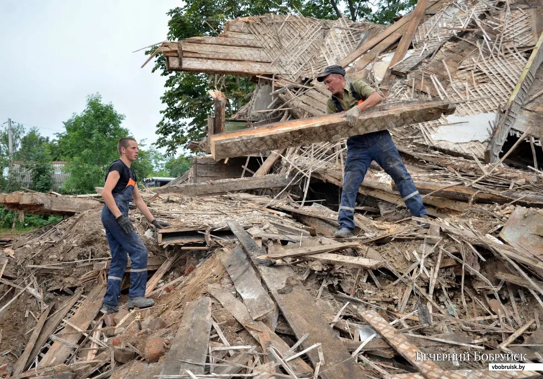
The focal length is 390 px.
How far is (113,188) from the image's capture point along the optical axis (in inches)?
159

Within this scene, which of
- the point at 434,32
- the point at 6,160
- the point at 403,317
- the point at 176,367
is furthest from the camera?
the point at 6,160

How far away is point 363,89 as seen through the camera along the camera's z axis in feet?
13.9

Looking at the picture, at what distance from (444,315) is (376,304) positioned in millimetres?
521

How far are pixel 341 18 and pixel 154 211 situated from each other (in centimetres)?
790

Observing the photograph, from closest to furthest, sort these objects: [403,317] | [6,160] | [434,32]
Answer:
[403,317], [434,32], [6,160]

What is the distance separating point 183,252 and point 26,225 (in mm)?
14569

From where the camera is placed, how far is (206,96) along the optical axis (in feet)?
56.9

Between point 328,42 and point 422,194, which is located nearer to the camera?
point 422,194

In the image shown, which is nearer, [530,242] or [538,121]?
[530,242]

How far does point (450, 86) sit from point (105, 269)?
22.1 ft

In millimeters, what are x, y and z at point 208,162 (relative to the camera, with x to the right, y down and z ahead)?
(-1449, -629, 8961)

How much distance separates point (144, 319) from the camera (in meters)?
3.59

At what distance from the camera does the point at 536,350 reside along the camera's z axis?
257cm

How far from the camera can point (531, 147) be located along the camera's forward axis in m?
5.97

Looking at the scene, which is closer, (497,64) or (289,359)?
(289,359)

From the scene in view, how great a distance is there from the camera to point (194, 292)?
3611mm

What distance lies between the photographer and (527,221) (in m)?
3.51

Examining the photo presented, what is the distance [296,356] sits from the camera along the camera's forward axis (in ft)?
8.15

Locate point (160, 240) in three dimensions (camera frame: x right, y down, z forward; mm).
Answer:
(-1293, 598, 4508)

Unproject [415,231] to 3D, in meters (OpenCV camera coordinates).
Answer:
(1.45, 0.43, 3.89)

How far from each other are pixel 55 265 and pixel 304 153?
185 inches

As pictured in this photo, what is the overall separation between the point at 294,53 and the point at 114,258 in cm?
753
